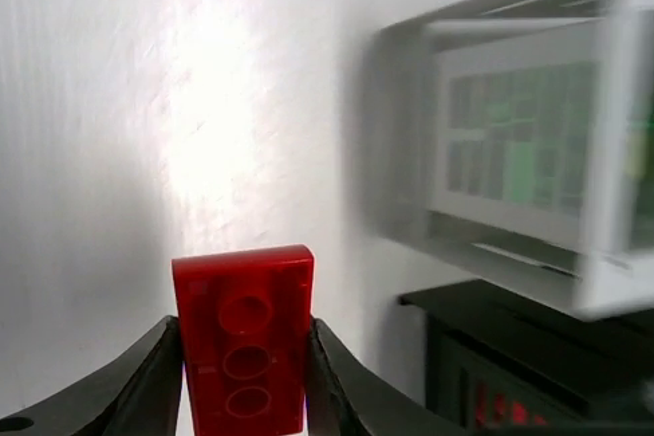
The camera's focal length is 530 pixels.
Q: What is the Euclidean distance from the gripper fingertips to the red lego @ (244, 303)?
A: About 2.5 centimeters
